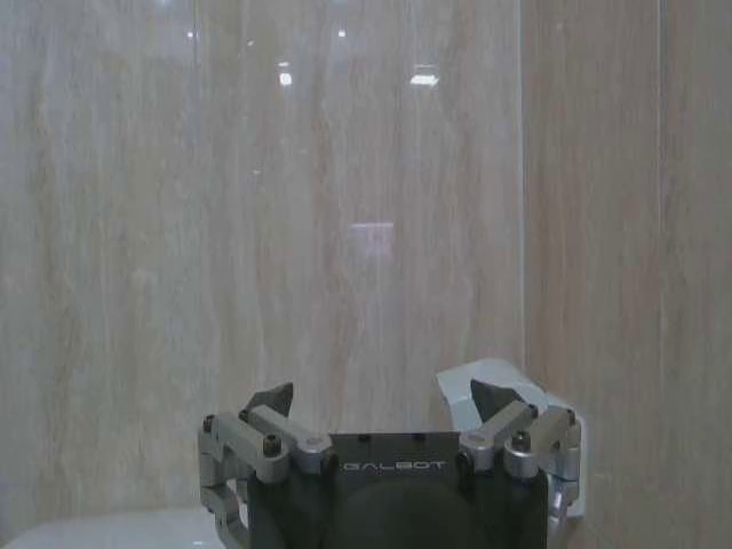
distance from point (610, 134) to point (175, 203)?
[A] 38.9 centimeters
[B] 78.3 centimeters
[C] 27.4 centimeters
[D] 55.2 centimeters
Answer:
D
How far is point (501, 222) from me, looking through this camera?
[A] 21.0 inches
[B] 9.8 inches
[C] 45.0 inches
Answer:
A
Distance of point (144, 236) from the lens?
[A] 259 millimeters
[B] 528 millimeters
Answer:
B
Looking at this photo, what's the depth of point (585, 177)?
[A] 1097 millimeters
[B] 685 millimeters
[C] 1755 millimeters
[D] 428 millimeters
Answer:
D
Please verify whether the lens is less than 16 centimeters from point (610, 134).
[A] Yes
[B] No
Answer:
B
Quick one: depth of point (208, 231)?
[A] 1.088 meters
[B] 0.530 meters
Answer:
B
